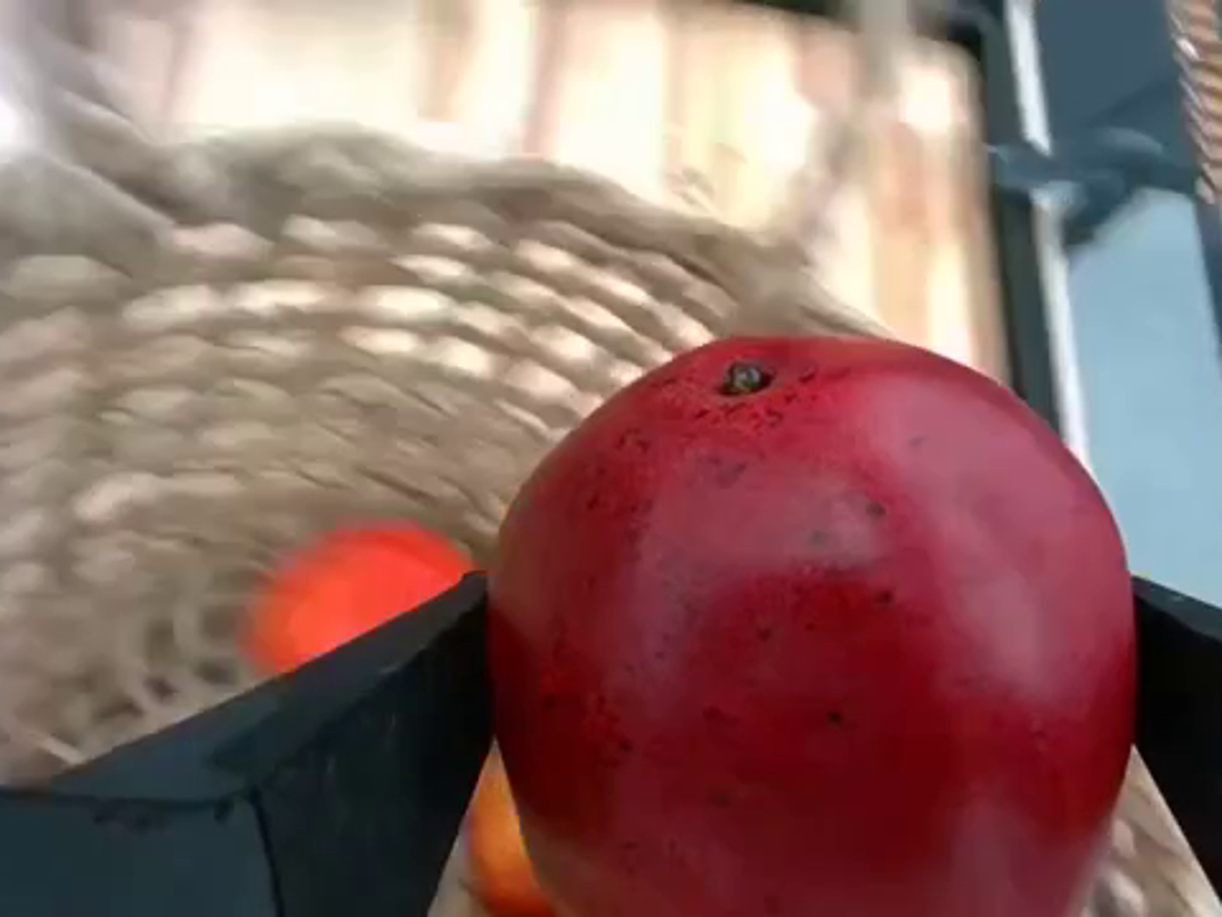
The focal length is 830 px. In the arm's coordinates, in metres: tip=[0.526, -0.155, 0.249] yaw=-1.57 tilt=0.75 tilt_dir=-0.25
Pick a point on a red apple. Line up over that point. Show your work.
Red apple: pixel (805, 612)
Where the gripper would land: (815, 602)
Gap right in the picture ≈ -0.012 m
Gap up in the picture ≈ -0.008 m
Picture right, in the arm's axes = (cos(yaw), sin(yaw)) = (cos(-1.57), sin(-1.57)) = (0.001, -1.000)
Picture up, in the arm's axes = (-sin(yaw), cos(yaw)) = (1.000, 0.001)
Move = gap right · picture right + gap up · picture up = -0.012 · (0.001, -1.000) + (-0.008) · (1.000, 0.001) = (-0.008, 0.012) m
Goal = tip + move = (0.526, -0.155) + (-0.008, 0.012) = (0.518, -0.143) m
Length of the move = √((-0.008)² + 0.012²) = 0.014 m
Lined up before the move (within 0.02 m)? 0.014 < 0.02, so yes
